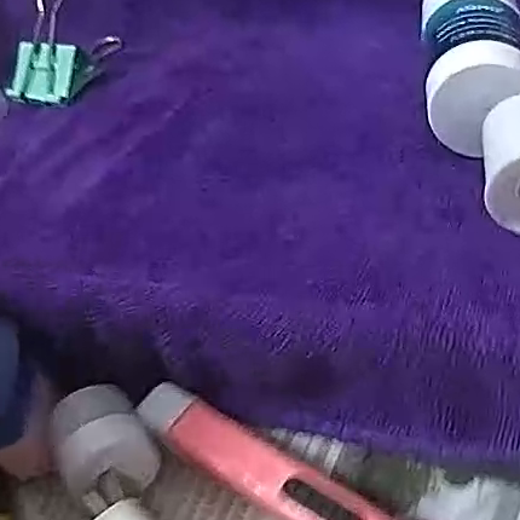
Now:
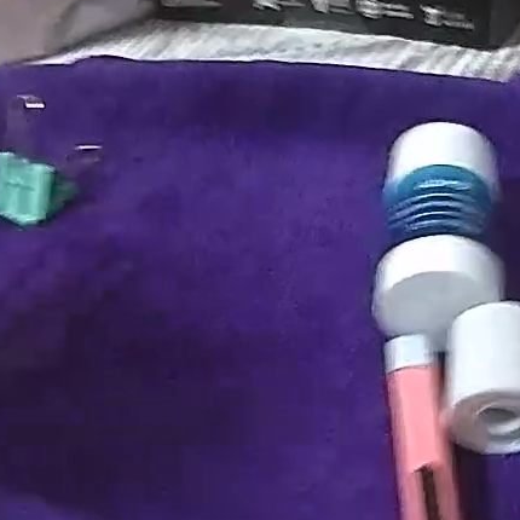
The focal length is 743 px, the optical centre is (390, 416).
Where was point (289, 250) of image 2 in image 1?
[327, 92]
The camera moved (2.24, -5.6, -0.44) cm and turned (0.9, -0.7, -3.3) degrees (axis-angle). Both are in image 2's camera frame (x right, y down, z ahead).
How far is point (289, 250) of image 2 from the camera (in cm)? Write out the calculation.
Same point in image 1: (327, 92)
Lens distortion: too large to triangulate
Estimated depth ≈ 25.8 cm
